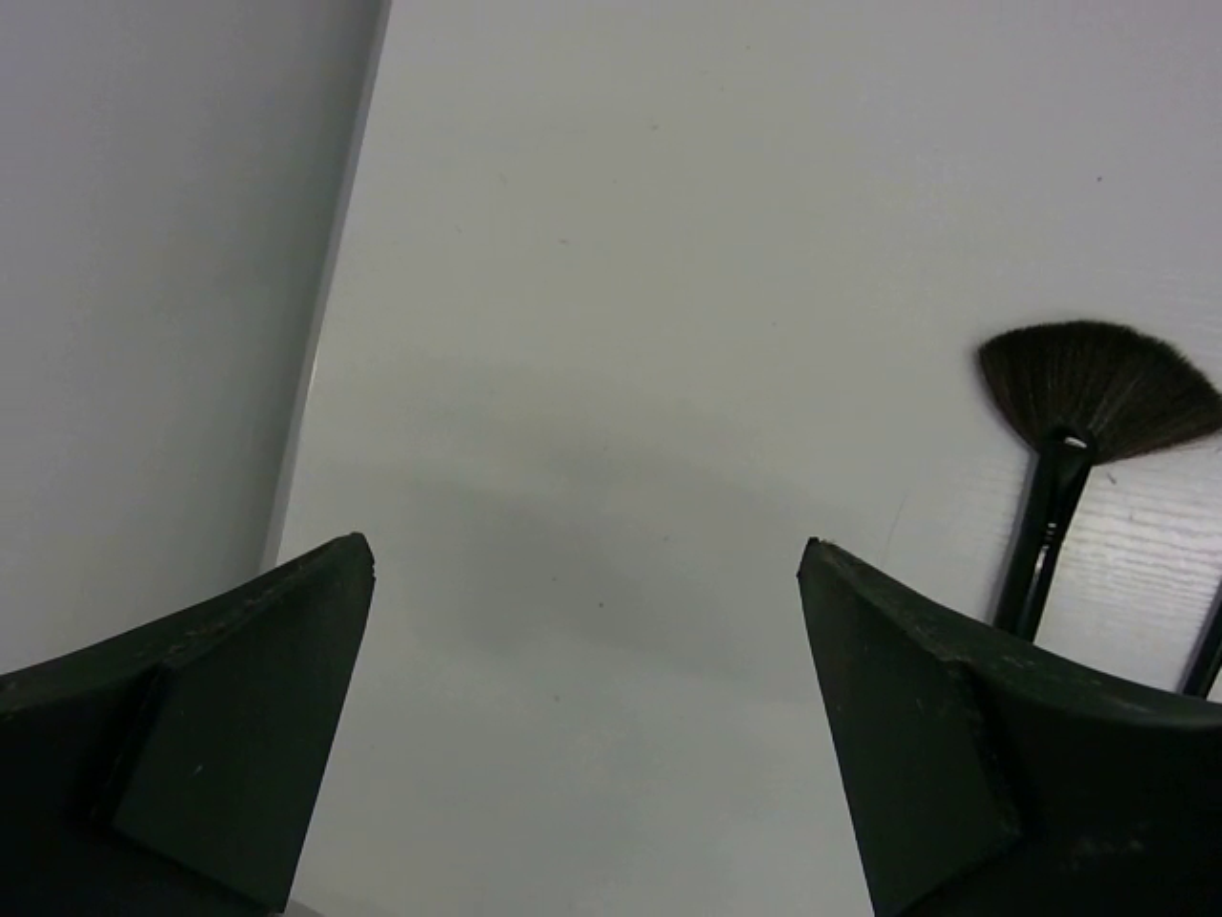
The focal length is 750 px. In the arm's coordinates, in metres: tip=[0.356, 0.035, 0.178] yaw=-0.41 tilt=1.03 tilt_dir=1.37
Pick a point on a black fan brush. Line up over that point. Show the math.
Black fan brush: pixel (1096, 392)
Spot straight below the gripper: (733, 552)
Gap right in the picture ≈ 0.132 m
Gap up in the picture ≈ 0.055 m
Picture right, in the arm's axes = (cos(yaw), sin(yaw)) = (cos(-0.41), sin(-0.41)) = (0.917, -0.399)
Picture up, in the arm's axes = (-sin(yaw), cos(yaw)) = (0.399, 0.917)
Move = gap right × picture right + gap up × picture up = 0.132 × (0.917, -0.399) + 0.055 × (0.399, 0.917) = (0.143, -0.002) m
Target = tip + move = (0.356, 0.035) + (0.143, -0.002) = (0.499, 0.033) m
Distance to move = √(0.143² + (-0.002)²) = 0.143 m
Lined up to begin with (within 0.02 m)? 0.143 ≥ 0.02, so no
